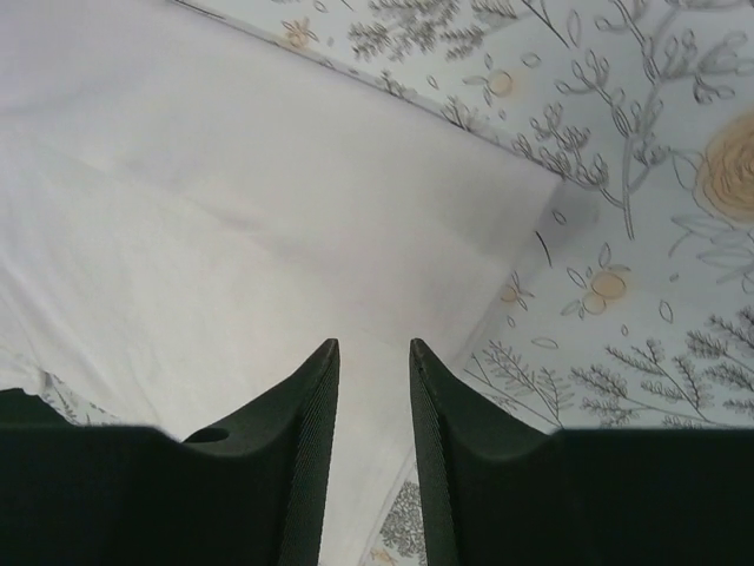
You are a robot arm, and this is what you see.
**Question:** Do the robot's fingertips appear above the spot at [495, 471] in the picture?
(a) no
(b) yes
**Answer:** (b) yes

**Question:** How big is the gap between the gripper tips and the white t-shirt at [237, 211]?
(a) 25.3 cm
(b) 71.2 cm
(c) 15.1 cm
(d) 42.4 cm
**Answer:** (c) 15.1 cm

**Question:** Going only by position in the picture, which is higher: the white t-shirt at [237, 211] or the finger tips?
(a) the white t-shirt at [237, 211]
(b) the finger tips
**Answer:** (a) the white t-shirt at [237, 211]

